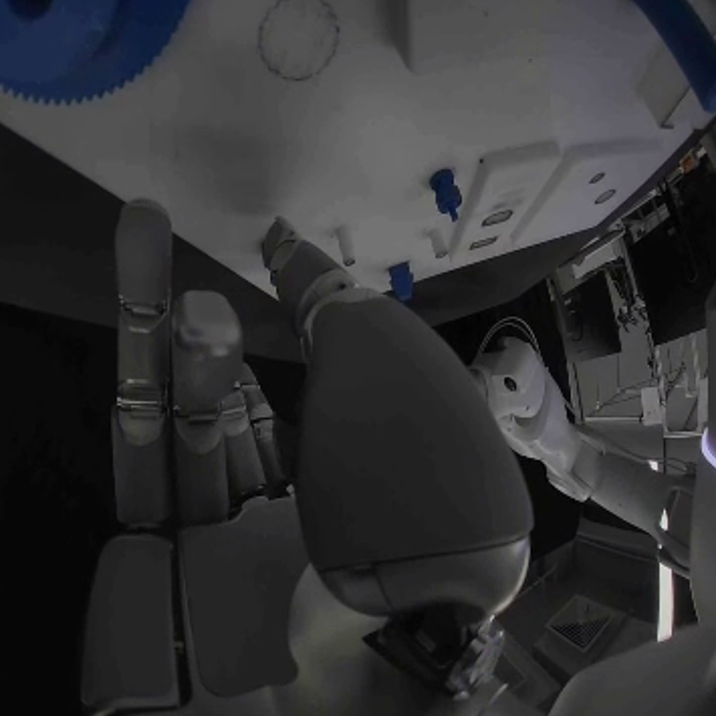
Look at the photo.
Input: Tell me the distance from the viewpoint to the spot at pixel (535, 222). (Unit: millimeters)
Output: 198 millimeters
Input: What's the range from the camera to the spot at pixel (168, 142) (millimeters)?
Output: 65 millimeters
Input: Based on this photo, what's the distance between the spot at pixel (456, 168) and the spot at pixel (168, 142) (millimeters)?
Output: 136 millimeters
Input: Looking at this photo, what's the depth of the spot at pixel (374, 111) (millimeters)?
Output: 85 millimeters
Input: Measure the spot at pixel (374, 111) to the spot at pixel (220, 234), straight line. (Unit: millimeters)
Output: 91 millimeters
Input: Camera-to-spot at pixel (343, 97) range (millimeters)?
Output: 76 millimeters
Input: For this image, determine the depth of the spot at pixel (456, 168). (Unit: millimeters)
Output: 127 millimeters
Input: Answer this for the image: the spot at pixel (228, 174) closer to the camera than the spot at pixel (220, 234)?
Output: yep
